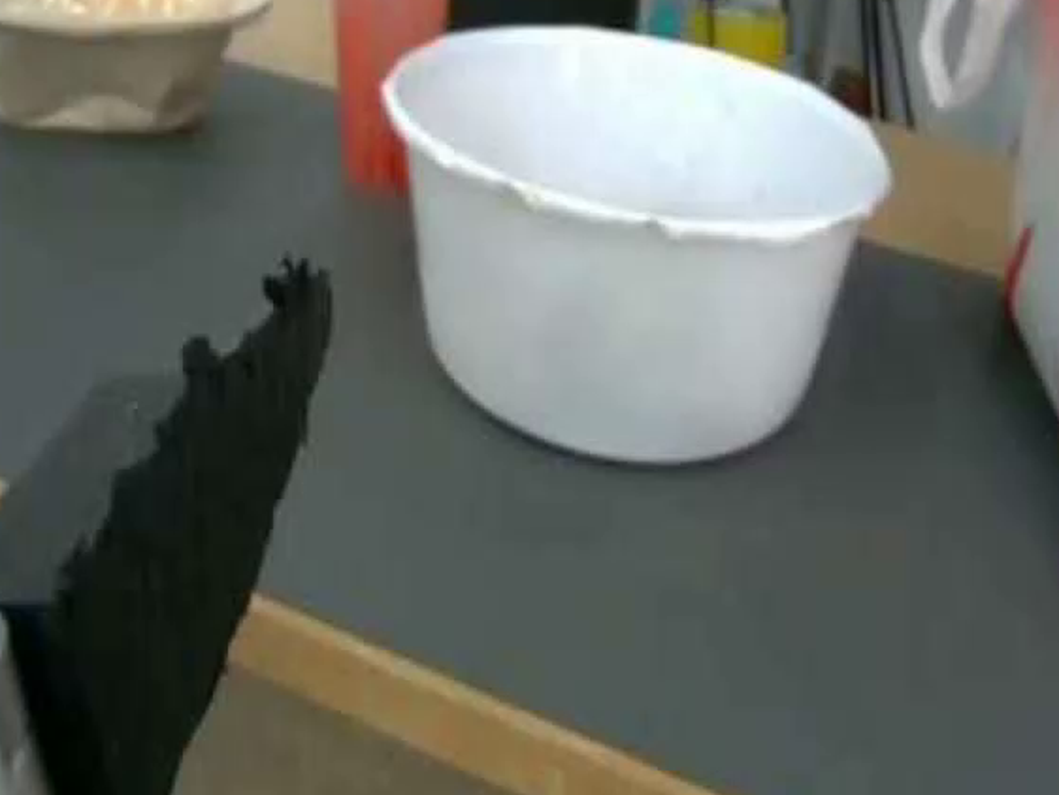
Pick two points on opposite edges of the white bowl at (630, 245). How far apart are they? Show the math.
Actual size ≈ 18.1 cm
Edge pixels: (411, 170), (830, 314)
Size in pixels = √((830 − 411)² + (314 − 170)²) = 443 px
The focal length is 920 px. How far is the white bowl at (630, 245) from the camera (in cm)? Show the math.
Depth = focal length × actual size / size in pixels = 920 × 18.1 / 443 = 37.6 cm
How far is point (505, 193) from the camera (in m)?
0.338
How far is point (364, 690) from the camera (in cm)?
30.2
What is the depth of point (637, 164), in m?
0.543
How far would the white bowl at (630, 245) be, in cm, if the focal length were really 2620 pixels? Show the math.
Depth = focal length × actual size / size in pixels = 2620 × 18.1 / 443 = 107.0 cm
